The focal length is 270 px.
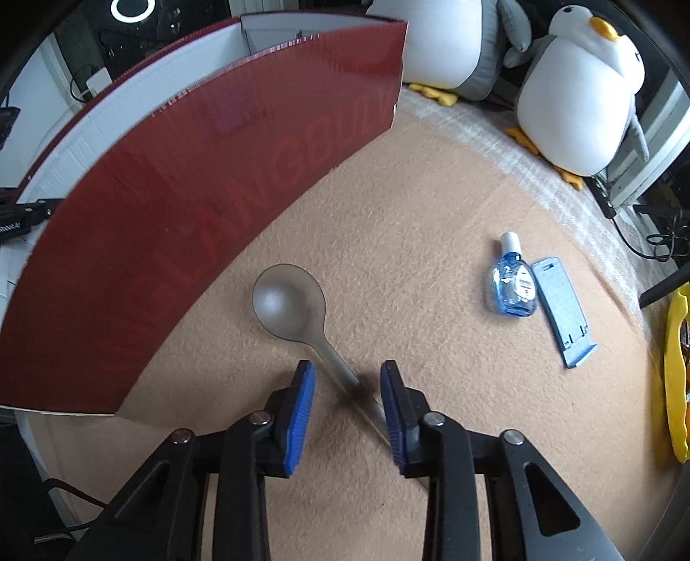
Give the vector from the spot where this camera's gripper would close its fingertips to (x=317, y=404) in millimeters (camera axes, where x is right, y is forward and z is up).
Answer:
(-16, -3, -16)

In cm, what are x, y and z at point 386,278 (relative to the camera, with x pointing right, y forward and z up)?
(2.3, 14.9, 1.2)

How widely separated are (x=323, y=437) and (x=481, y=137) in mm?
282

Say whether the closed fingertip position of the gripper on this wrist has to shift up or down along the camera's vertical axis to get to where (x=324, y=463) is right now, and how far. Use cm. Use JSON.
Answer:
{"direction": "down", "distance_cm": 4.7}

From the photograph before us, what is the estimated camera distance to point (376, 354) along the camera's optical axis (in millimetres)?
135

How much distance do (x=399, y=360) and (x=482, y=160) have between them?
0.185 m

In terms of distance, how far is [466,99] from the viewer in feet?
0.756

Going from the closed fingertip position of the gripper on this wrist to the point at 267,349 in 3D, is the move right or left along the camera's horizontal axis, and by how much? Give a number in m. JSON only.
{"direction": "left", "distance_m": 0.043}

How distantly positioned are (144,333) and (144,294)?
1.09 inches

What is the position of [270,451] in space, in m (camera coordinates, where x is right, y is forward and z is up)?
(-0.022, 0.066, -0.044)

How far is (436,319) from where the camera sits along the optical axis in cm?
14.1

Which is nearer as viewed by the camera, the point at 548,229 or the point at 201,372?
the point at 201,372

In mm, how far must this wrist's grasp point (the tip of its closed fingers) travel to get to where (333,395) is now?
14

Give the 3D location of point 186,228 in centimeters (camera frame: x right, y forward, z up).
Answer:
(-7.3, 10.4, 3.3)

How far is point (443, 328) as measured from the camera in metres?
0.140

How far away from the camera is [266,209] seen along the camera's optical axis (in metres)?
0.146

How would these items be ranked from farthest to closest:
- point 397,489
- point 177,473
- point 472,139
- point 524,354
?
point 472,139 > point 524,354 > point 397,489 > point 177,473

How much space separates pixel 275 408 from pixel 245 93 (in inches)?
4.84

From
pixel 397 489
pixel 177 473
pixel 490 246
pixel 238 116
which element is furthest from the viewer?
pixel 490 246

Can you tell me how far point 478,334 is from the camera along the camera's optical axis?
13.9cm

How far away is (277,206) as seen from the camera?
15.3 centimetres

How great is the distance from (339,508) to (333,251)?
0.145 m

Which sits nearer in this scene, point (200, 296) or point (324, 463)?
point (324, 463)

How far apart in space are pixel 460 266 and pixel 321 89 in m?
0.130

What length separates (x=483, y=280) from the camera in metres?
0.150

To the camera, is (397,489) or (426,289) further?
(426,289)

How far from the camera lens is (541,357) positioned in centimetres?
13.4
